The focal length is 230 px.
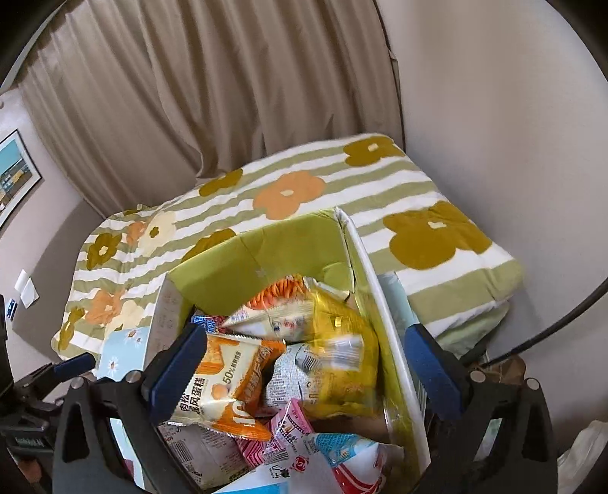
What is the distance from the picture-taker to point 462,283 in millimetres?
385

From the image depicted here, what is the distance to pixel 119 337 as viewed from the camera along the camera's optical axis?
0.408m

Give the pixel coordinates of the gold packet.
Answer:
(338,350)

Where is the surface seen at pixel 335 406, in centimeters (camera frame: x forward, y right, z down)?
(16.6, 2.6, 12.3)

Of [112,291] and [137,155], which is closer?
[112,291]

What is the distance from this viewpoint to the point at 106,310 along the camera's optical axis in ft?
2.424

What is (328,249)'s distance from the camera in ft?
0.927

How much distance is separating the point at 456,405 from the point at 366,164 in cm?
89.7

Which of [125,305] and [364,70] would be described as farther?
[364,70]

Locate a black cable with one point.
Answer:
(555, 326)

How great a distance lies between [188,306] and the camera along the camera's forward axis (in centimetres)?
28.9

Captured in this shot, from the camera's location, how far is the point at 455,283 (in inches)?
15.47

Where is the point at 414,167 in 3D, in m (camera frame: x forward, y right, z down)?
(0.724, 0.392, -0.326)

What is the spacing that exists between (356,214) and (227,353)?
569mm

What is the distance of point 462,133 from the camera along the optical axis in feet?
1.997

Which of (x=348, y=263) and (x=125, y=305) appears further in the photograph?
(x=125, y=305)

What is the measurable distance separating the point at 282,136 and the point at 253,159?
225 mm

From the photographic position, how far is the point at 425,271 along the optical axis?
438 millimetres

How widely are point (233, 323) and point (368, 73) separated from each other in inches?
50.02

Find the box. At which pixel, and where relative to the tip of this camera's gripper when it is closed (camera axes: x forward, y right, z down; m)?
[266, 247], offset (0.155, -0.047, -0.050)
